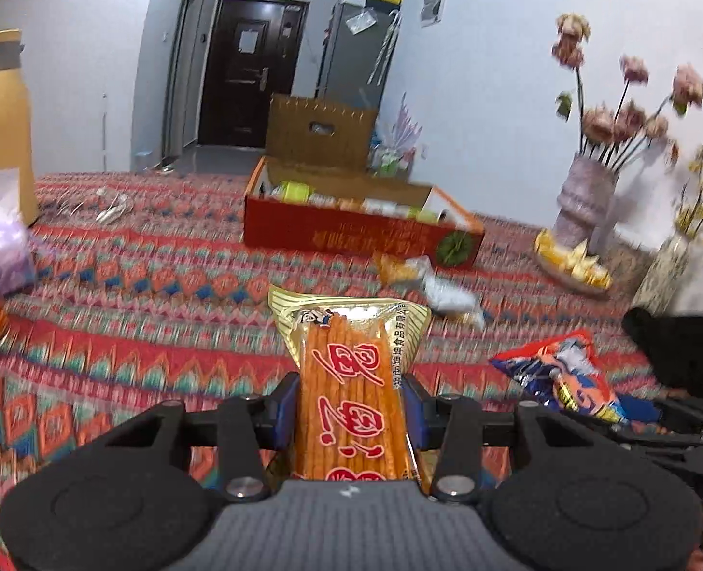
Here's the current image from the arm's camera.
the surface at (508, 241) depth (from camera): 27.4 in
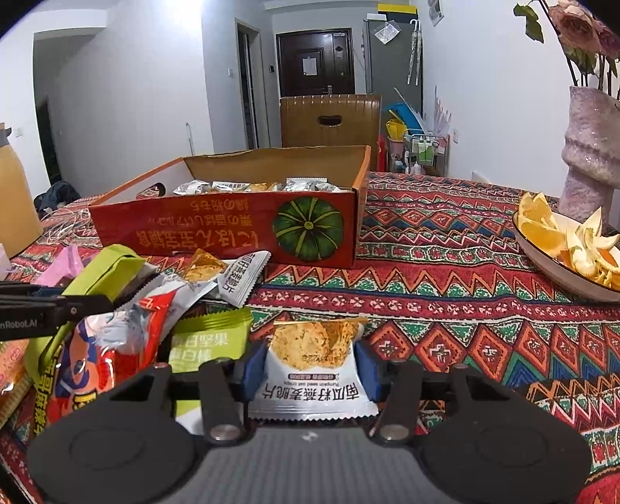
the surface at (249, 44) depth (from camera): 110.6 in
